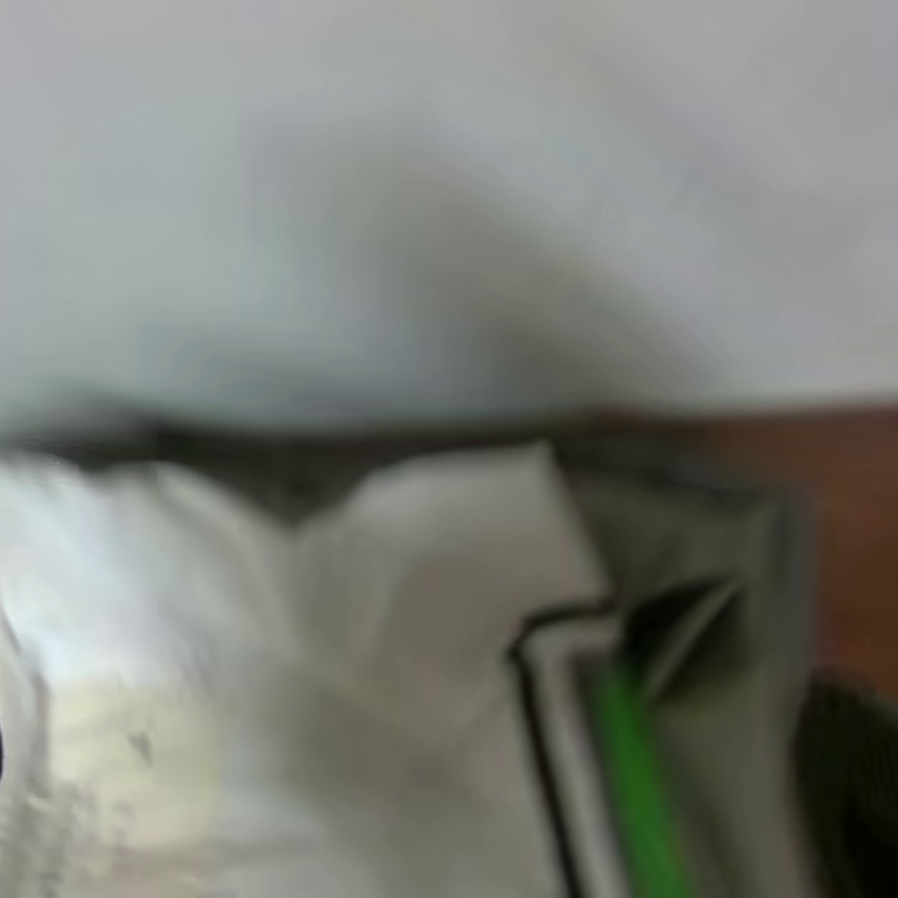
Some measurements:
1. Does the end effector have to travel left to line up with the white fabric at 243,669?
Yes
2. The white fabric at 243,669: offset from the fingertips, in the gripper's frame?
Left by 3.7 cm, then down by 6.4 cm, then forward by 8.9 cm
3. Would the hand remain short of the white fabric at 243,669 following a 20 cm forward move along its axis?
No
